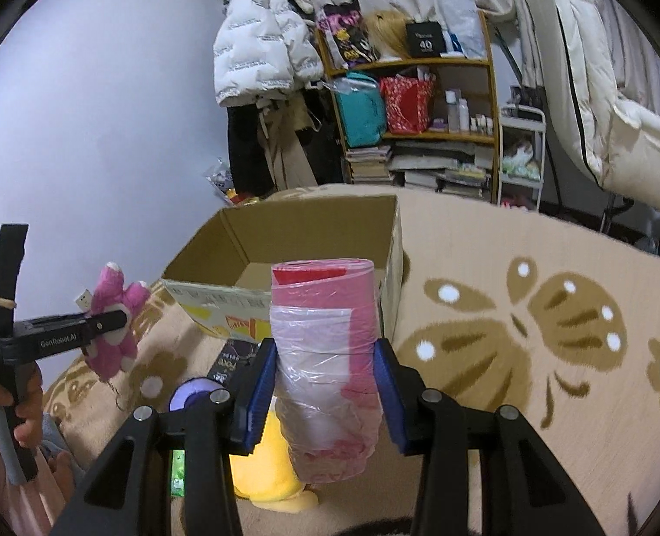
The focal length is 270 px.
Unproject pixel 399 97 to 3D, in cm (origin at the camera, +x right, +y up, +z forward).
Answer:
(28.2, 69.6, 90.2)

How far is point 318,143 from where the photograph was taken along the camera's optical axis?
48.02 inches

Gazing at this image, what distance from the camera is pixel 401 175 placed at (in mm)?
1152

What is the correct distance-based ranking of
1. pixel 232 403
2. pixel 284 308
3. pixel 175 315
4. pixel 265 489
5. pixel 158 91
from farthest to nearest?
pixel 158 91, pixel 175 315, pixel 265 489, pixel 284 308, pixel 232 403

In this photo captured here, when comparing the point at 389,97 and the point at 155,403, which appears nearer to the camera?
the point at 155,403

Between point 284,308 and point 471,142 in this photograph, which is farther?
point 471,142

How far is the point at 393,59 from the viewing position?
0.840 meters

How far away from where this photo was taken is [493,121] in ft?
2.549

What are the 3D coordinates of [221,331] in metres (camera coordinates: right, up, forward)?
(-0.132, -0.077, 0.301)

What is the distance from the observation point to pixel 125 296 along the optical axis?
215mm

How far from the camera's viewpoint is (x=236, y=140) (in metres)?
1.062

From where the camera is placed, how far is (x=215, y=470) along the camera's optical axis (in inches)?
1.69

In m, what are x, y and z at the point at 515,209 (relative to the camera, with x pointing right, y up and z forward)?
(0.370, 0.120, 0.434)

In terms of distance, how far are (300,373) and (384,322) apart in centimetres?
10.7

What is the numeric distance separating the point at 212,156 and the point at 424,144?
1.030 meters

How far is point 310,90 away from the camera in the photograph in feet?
3.584

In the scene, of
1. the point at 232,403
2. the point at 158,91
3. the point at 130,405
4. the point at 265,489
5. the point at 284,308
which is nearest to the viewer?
the point at 232,403

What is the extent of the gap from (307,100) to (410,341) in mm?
1243

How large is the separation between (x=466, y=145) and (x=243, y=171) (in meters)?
0.999

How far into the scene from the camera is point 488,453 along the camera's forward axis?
5.5 cm

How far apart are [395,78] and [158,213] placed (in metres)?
1.208

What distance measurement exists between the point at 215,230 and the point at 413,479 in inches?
14.62

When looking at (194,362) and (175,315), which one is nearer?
(194,362)
